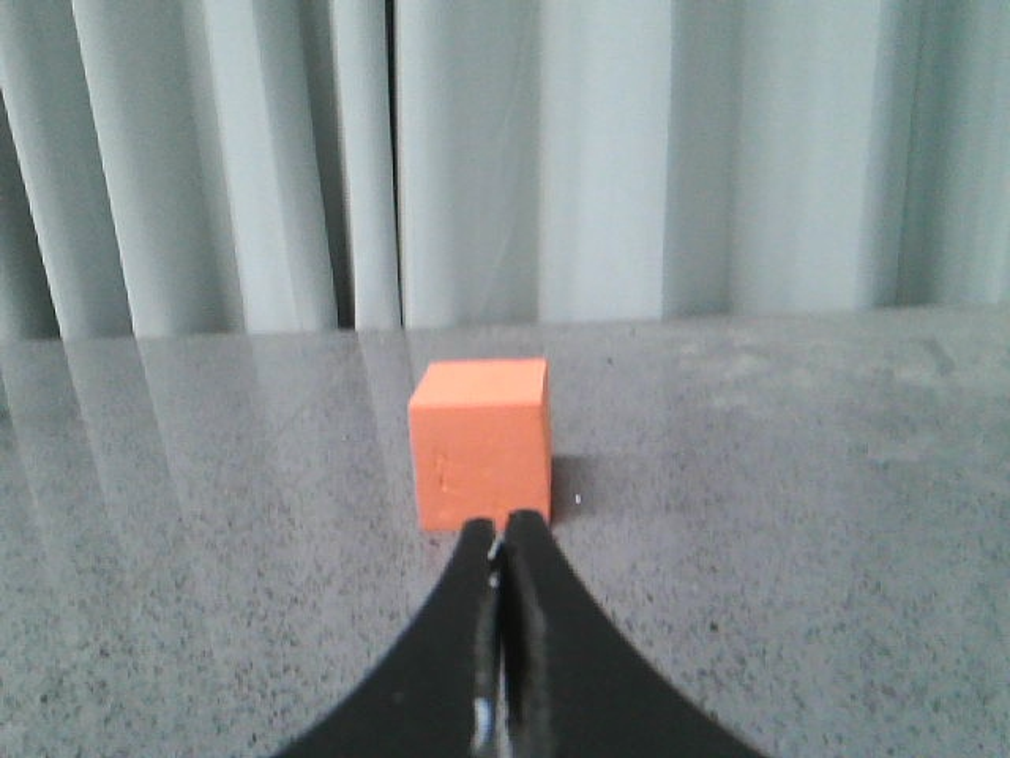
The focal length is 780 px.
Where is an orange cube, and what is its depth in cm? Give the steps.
Position in the image: (478, 411)
Edges: (412, 446), (549, 442)
Size in pixels = sqrt((549 - 412)**2 + (446 - 442)**2) = 137 px
Real size ~ 6.1 cm
Distance = focal length * real size / size in pixels = 780 * 6.1 / 137 = 34.7 cm
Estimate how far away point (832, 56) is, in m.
0.604
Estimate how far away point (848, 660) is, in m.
0.259
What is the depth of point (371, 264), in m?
0.677
